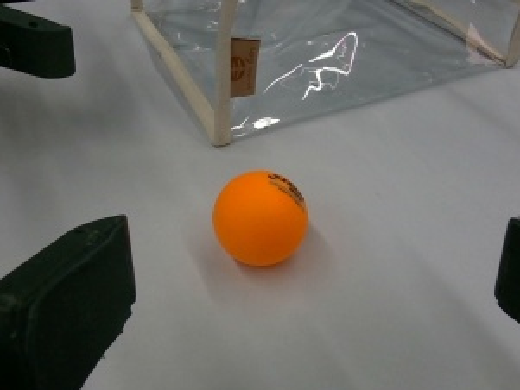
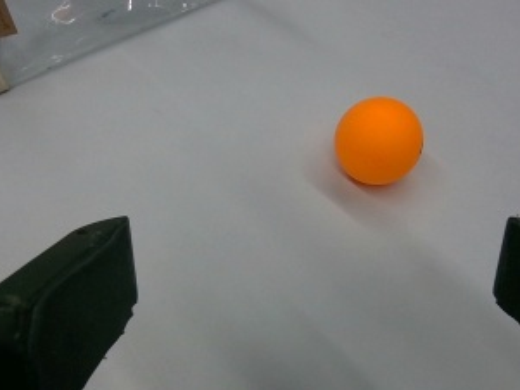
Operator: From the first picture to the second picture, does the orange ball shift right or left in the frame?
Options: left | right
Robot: right
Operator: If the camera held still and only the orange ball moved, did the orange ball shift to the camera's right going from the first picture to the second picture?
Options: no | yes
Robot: yes
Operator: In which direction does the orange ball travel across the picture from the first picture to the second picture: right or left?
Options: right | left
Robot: right
